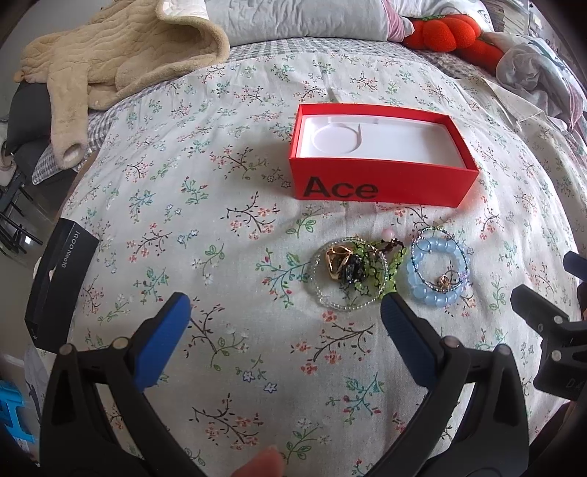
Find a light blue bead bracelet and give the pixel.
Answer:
(438,269)

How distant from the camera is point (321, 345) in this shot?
148 mm

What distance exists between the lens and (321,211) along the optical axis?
0.215 m

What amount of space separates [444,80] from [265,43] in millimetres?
514

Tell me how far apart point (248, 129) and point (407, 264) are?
268mm

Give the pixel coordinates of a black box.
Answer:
[60, 286]

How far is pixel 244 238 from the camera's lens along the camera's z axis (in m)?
0.209

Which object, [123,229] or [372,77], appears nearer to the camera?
[123,229]

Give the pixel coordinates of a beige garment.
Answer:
(109, 62)

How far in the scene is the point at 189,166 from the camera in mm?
273

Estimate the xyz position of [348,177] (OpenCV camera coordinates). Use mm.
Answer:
(57, -47, 188)

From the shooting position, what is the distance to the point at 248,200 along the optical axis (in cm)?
23.2

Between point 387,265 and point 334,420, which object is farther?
point 387,265

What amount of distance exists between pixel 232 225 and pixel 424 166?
0.183m

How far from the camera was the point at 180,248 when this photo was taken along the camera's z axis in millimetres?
209

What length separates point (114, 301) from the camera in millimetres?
183

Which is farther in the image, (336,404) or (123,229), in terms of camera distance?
(123,229)

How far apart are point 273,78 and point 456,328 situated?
470 mm

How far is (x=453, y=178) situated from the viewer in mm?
157

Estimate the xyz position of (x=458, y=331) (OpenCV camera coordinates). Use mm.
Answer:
(143, 82, 130)
